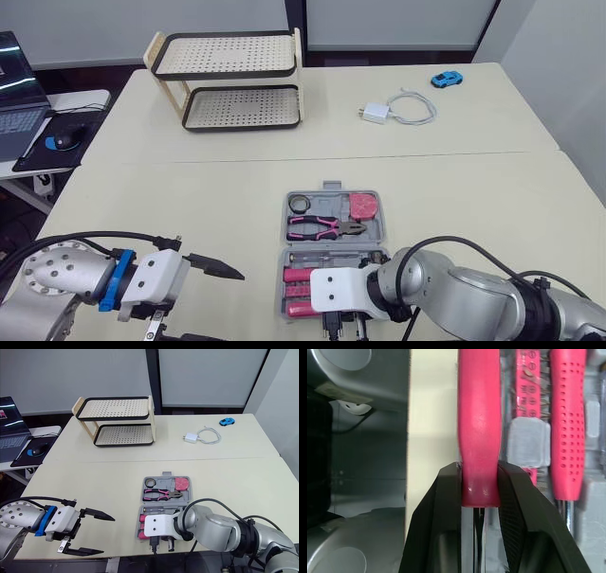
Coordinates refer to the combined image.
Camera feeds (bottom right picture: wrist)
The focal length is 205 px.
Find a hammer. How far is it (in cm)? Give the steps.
Location: (566, 427)
Endpoints: (551, 439), (584, 439)
Size in the image = 584 - 551 = 33 px
Actual size ≈ 2.0 cm
Distance = focal length · actual size / size in the image = 205 · 2.0 / 33 = 12.4 cm
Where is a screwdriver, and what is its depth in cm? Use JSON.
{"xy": [478, 416], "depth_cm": 8.8}
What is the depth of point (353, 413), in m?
0.776
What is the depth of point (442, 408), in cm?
14.9
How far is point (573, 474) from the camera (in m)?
0.126
